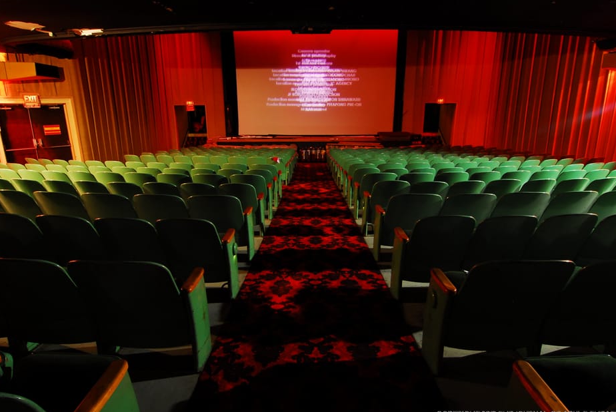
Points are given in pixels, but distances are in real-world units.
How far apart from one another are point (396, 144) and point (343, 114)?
236 cm

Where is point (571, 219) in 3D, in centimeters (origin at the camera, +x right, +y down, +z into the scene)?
(175, 9, 223)

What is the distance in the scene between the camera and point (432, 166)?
5516mm

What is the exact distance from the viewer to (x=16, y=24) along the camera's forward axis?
6.63m

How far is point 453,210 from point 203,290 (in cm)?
224

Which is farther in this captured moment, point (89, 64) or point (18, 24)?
point (89, 64)

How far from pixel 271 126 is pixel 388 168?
368 inches

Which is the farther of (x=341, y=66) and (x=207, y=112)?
(x=207, y=112)

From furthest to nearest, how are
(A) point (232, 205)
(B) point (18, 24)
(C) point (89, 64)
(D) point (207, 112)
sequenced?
1. (D) point (207, 112)
2. (C) point (89, 64)
3. (B) point (18, 24)
4. (A) point (232, 205)

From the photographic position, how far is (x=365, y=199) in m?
4.13

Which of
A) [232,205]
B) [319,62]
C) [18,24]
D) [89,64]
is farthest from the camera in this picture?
[319,62]

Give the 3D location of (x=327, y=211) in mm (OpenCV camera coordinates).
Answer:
(302, 91, 5356)

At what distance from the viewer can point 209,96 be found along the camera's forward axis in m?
14.9

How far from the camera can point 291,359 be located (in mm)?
2023

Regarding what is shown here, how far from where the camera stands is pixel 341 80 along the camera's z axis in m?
12.7

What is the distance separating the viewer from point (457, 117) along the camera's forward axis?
1424 cm

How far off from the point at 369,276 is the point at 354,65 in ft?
37.0

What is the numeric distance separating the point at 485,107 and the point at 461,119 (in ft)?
4.07

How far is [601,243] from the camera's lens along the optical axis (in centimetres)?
241

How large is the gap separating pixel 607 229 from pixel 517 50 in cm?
1110

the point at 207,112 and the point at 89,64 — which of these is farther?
the point at 207,112

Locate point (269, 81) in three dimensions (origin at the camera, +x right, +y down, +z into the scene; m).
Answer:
(-1.51, -4.83, 13.01)

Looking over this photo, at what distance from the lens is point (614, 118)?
305 inches
